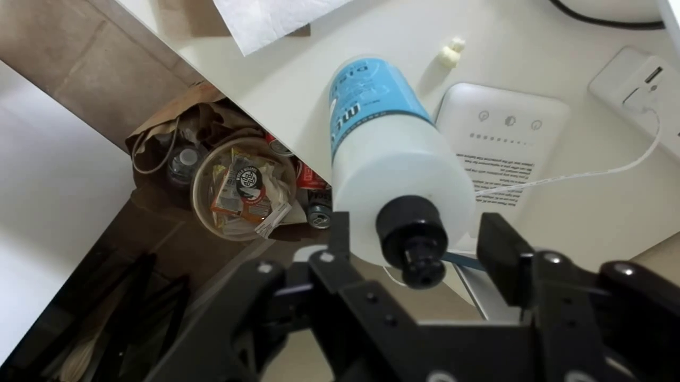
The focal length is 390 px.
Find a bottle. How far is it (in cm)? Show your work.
Location: (183, 165)
Endpoints: (169, 160), (195, 171)
Size in pixels = sqrt((195 - 169)^2 + (171 - 160)^2) = 28 px
Actual size: about 4.8 cm
Distance = focal length * actual size / size in pixels = 390 * 4.8 / 28 = 66.9 cm
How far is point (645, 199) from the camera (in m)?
0.385
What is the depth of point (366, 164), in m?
0.159
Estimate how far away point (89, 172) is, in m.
0.918
